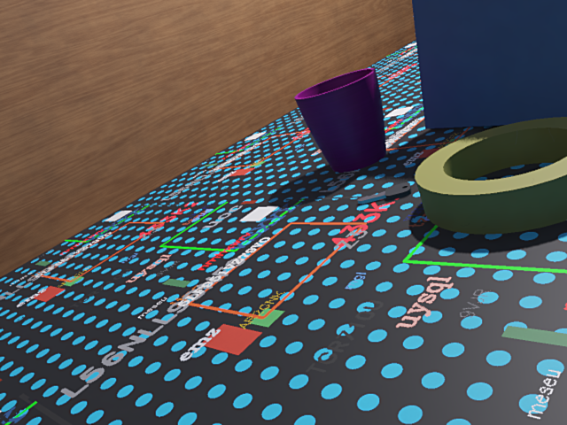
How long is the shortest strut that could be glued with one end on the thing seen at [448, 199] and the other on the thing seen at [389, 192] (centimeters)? 1.7
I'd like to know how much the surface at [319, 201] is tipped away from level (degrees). 0
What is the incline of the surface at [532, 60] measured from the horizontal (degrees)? 77
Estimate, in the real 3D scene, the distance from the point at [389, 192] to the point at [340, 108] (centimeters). 9.5
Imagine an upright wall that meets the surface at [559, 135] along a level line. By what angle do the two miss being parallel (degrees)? 0
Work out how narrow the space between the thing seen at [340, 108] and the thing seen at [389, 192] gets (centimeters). 7.4
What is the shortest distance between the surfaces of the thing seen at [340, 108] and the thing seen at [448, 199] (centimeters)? 9.6
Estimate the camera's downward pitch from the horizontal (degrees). 19
